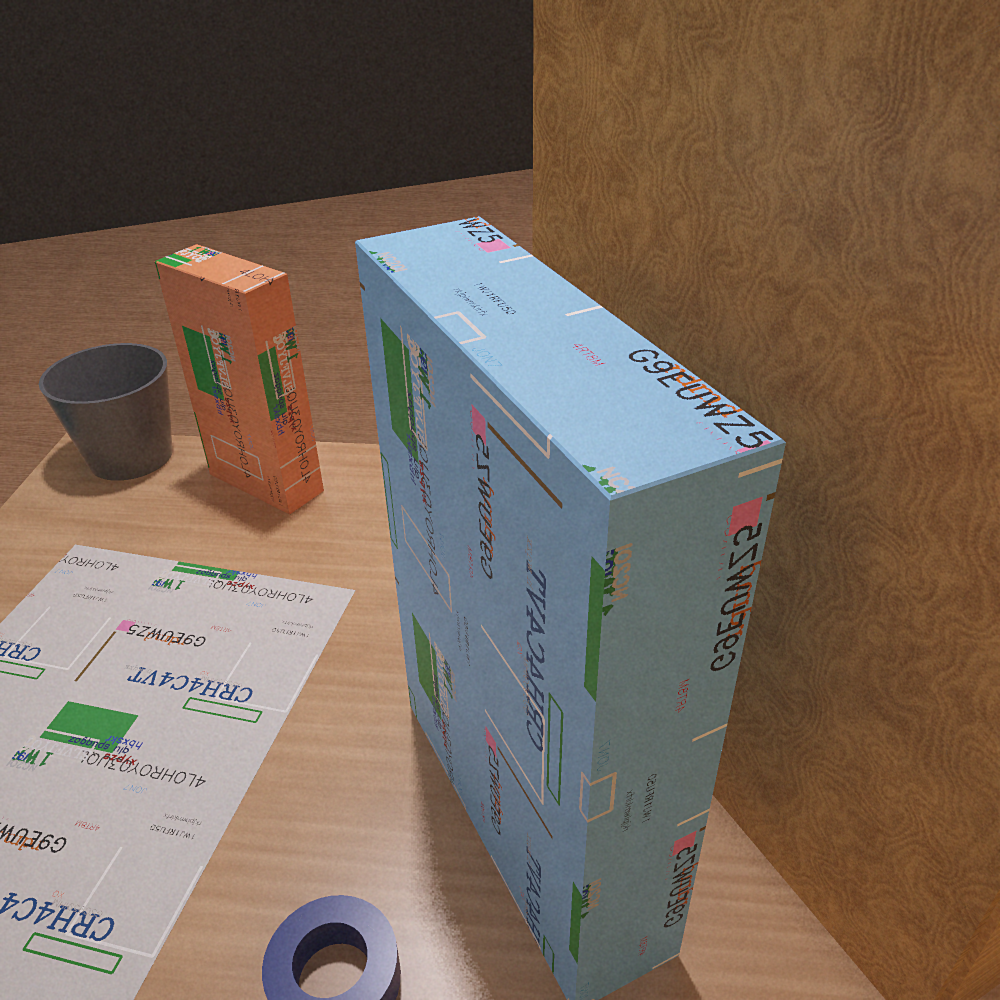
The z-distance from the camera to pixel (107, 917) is 16.6 in.
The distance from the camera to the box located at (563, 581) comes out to 10.2 in.
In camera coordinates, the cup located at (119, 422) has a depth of 26.0 in.
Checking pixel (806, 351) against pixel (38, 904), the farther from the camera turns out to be pixel (38, 904).
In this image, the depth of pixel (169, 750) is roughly 19.6 in.
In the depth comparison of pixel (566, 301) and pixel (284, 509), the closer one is pixel (566, 301).
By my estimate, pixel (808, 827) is 15.8 in from the camera.
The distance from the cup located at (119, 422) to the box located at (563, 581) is 19.9 in.
